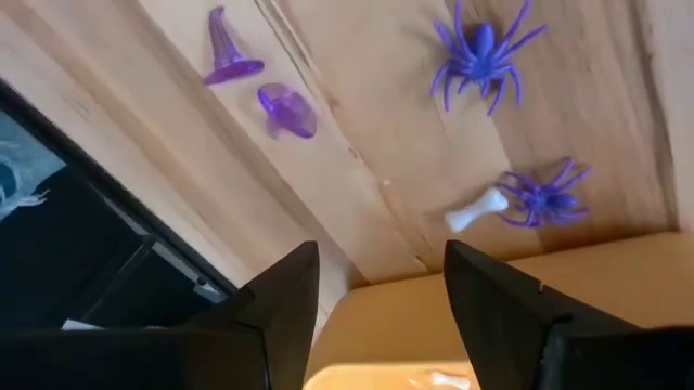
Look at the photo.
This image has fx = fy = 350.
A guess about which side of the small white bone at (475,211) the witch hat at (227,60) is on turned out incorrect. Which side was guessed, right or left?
Right.
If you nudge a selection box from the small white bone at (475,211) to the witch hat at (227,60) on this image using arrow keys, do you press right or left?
Left.
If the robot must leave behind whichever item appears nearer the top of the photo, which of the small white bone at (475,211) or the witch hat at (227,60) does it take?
The small white bone.
